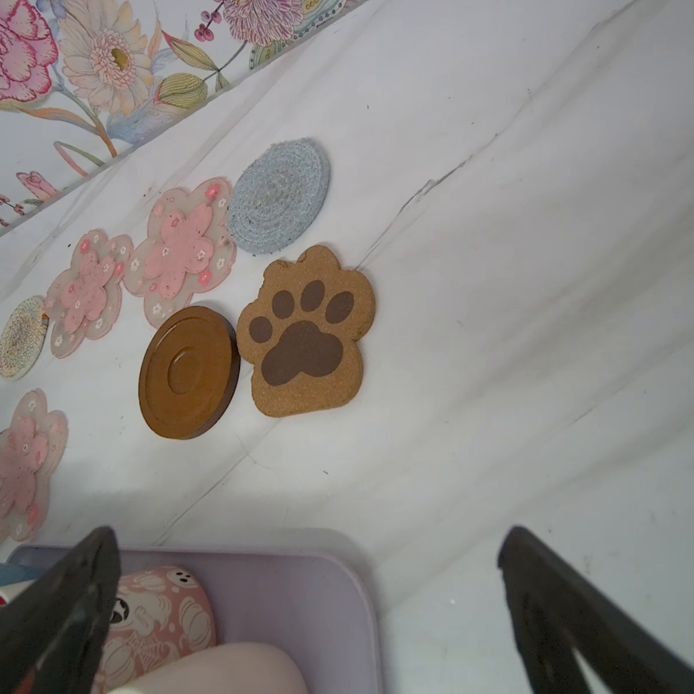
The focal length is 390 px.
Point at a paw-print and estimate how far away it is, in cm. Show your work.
Position in the image: (306, 321)
Edges: (295, 262), (321, 408)
Span in the image = sqrt((321 - 295)^2 + (408 - 262)^2) = 148 px
Actual span: about 11.1 cm
Depth = focal length * actual span / span in the image = 390 * 11.1 / 148 = 29.2 cm
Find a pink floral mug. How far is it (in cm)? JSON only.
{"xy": [163, 625], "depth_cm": 22.8}
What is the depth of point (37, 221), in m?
0.60
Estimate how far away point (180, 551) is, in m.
0.28
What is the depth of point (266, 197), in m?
0.35
